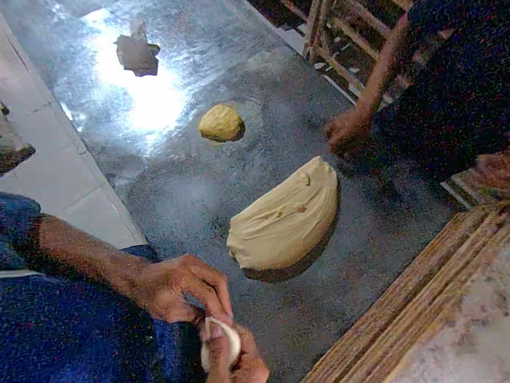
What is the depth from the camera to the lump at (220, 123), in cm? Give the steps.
Edge pixels: (198, 123), (242, 123)
True size across the line of sight ≈ 11.1 cm
Apparent size = 242 - 198 = 44 px
Focal length ≈ 240 px
Depth = focal length × true size / apparent size = 240 × 11.1 / 44 = 60.5 cm
